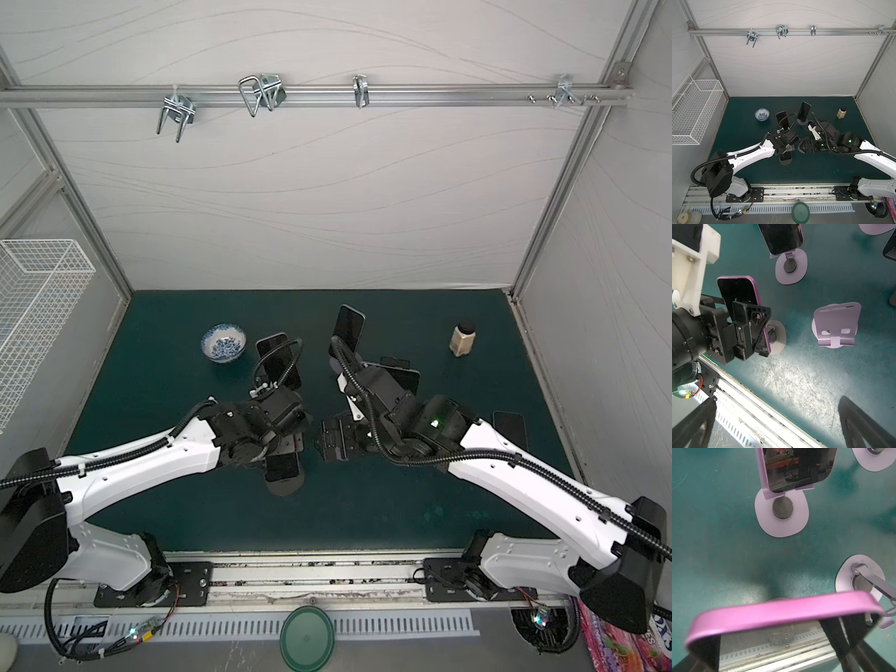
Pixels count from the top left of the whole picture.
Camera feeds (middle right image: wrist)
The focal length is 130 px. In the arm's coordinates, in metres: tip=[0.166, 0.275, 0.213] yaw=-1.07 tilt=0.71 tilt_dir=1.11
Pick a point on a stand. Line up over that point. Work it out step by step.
Stand: pixel (778, 336)
Going straight down, the gripper lands at: (817, 365)
Error right in the picture: about -0.091 m
Error up in the picture: about 0.061 m
Picture right, in the arm's axes = (cos(yaw), sin(yaw)) = (cos(-1.07), sin(-1.07)) = (0.480, -0.877)
Picture up, in the arm's axes = (-sin(yaw), cos(yaw)) = (0.877, 0.480)
Move = error right * picture right + error up * picture up = -0.091 * (0.480, -0.877) + 0.061 * (0.877, 0.480) = (0.010, 0.109) m
Goal = tip + move = (0.166, 0.275) + (0.010, 0.109) = (0.176, 0.384) m
Distance to move = sqrt(0.010^2 + 0.109^2) = 0.109 m
Already lined up (within 0.02 m)? 0.109 >= 0.02, so no
